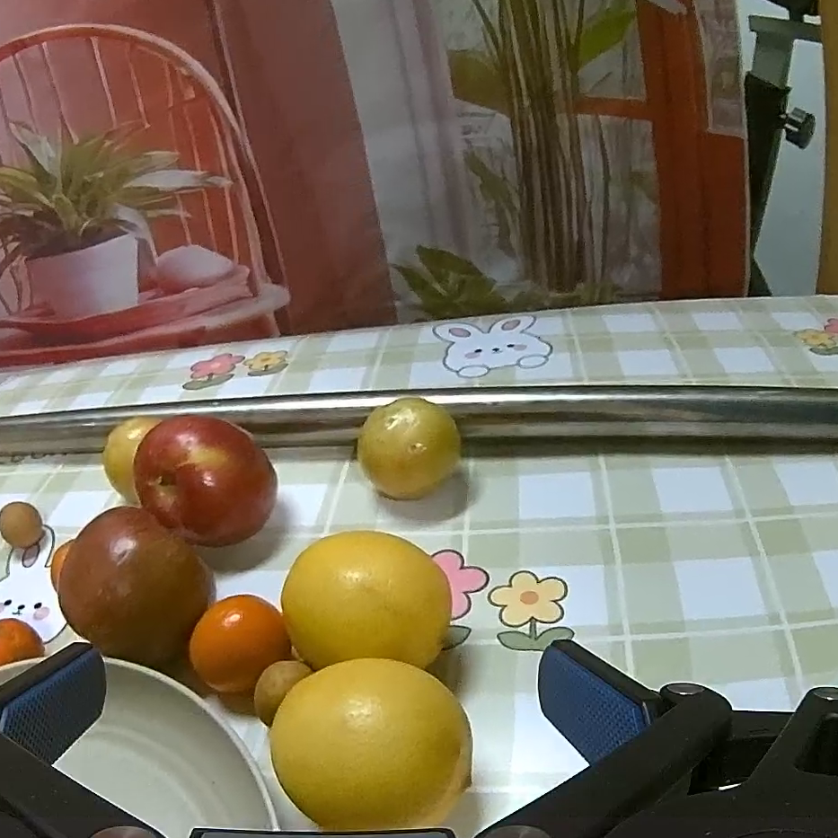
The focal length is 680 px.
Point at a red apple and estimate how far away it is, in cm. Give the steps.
Position in the image: (206, 480)
Opposite edges: (141, 441), (269, 516)
Span in pixels = sqrt((269 - 141)**2 + (516 - 441)**2) = 148 px
Physical span ~ 7.3 cm
Depth = focal length * physical span / span in pixels = 680 * 7.3 / 148 = 33.5 cm
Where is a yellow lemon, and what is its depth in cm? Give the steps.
Position in the image: (410, 447)
Opposite edges: (362, 469), (456, 427)
Span in pixels = sqrt((456 - 362)**2 + (469 - 427)**2) = 103 px
Physical span ~ 4.9 cm
Depth = focal length * physical span / span in pixels = 680 * 4.9 / 103 = 32.3 cm
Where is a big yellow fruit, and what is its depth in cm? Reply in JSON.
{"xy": [370, 743], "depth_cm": 18.1}
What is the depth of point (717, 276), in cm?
62.8
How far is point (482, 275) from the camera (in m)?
0.678
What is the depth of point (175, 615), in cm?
25.1
